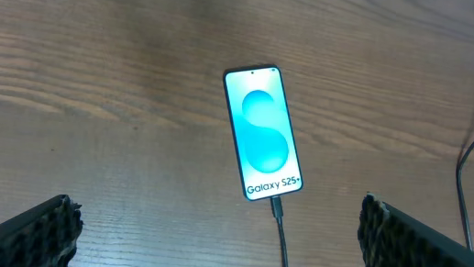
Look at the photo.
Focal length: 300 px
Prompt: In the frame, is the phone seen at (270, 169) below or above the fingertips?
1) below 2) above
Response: 2

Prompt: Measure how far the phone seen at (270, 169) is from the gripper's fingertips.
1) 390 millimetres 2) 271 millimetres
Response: 2

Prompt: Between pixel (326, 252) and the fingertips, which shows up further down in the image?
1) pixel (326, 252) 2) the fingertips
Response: 1

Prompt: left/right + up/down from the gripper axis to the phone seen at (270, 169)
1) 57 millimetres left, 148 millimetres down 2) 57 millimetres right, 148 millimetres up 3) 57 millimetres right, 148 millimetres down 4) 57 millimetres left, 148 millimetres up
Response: 3

